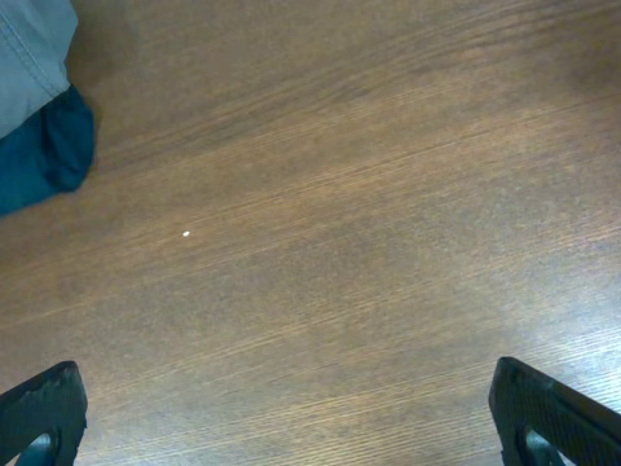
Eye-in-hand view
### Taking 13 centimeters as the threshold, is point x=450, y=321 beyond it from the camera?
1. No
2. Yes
2

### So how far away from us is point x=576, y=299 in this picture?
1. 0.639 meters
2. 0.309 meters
2

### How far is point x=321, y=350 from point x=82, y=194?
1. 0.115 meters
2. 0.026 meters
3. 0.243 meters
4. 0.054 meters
3

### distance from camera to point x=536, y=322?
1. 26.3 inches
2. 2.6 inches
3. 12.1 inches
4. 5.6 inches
3

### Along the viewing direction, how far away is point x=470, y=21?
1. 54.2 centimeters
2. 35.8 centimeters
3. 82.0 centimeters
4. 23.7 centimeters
2

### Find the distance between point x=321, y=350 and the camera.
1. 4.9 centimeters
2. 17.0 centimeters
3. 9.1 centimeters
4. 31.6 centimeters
4

